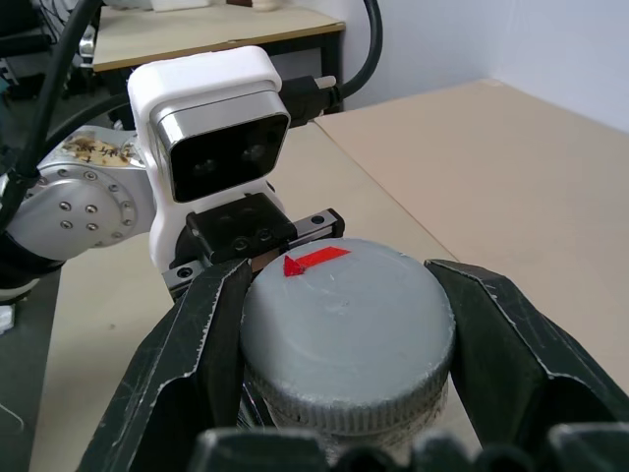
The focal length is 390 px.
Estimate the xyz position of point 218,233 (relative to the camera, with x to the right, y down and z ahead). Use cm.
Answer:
(-3.5, -0.1, 15.2)

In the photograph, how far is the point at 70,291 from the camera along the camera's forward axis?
0.375m

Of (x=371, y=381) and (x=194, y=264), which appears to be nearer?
(x=371, y=381)

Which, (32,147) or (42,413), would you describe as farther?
(42,413)

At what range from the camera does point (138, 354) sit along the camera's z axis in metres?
0.063

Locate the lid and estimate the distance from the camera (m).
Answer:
(346,329), 0.085 m

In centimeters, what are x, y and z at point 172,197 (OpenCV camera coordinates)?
(-5.5, -1.6, 15.5)

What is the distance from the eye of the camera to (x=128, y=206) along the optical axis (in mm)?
216

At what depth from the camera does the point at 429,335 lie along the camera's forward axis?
80 millimetres

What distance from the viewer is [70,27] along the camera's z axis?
127mm

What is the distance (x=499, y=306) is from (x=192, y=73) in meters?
0.109

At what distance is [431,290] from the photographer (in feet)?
0.292

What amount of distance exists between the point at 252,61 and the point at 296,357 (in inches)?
3.80

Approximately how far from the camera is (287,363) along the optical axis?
0.080 m

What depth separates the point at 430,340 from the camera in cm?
7.9

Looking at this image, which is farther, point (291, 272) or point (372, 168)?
point (372, 168)

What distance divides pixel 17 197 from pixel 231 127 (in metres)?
0.114

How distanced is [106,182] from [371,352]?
17.9cm
